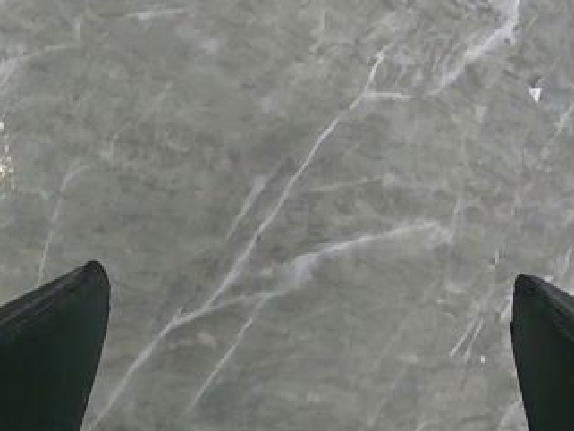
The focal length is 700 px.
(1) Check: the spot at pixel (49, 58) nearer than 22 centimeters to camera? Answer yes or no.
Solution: no
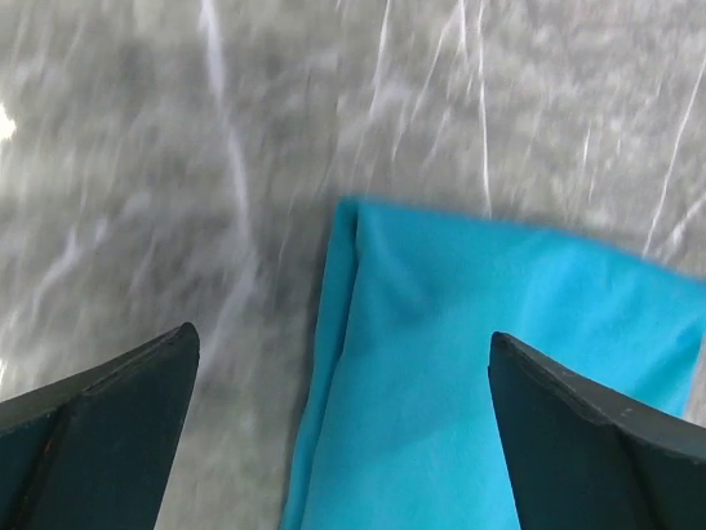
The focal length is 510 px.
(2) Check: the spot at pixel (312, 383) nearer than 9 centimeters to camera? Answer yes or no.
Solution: no
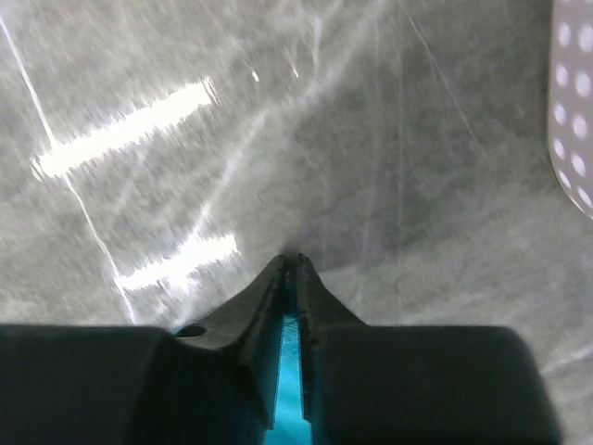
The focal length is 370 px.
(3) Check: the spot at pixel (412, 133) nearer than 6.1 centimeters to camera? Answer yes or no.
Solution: no
